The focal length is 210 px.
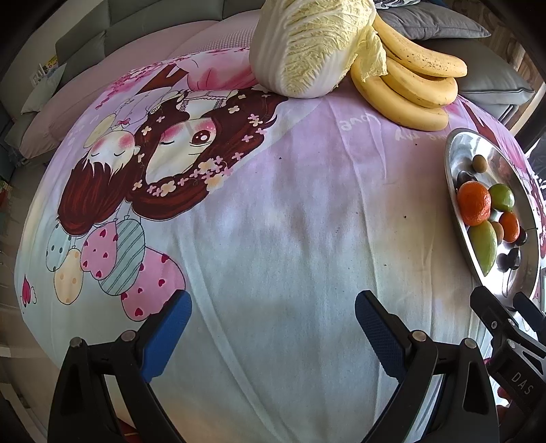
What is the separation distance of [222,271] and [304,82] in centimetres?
19.9

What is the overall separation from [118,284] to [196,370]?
0.335ft

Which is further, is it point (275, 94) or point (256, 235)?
point (275, 94)

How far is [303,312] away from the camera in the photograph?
13.7cm

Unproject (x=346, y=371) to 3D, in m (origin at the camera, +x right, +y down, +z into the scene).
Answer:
(0.053, 0.098, 0.120)

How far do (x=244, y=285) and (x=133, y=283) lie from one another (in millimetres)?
99

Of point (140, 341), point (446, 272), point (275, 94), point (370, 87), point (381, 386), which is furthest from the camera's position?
point (275, 94)

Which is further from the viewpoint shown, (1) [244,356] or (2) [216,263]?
(2) [216,263]

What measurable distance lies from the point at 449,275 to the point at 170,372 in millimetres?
249

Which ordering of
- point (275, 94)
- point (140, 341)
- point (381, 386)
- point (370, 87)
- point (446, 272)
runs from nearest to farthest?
point (140, 341) < point (381, 386) < point (446, 272) < point (370, 87) < point (275, 94)

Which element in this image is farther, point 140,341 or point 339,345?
point 339,345

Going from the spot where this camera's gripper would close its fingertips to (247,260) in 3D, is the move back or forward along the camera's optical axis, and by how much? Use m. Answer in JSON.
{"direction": "forward", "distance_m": 0.021}

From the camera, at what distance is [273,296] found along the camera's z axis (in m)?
0.142

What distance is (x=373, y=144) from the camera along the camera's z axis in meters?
0.180

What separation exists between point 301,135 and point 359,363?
204mm

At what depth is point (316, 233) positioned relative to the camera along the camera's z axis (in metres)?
0.155

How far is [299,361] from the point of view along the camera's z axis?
0.125 metres

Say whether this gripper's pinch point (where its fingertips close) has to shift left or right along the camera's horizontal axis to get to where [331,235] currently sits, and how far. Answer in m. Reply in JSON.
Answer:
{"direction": "right", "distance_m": 0.045}

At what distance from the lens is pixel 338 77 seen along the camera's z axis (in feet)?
0.540

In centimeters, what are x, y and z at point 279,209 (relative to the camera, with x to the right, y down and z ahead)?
(0.6, -1.9, 16.4)

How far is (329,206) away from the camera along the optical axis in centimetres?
16.2

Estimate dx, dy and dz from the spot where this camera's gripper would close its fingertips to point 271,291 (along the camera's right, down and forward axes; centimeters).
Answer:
(0.0, 0.6, 1.3)

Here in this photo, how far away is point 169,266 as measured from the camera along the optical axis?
5.99 inches

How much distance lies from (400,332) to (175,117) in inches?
11.20

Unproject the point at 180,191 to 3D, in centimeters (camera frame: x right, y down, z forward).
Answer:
(-8.3, -4.0, 17.5)

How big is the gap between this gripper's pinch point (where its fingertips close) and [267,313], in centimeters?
2.2

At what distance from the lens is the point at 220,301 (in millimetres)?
142
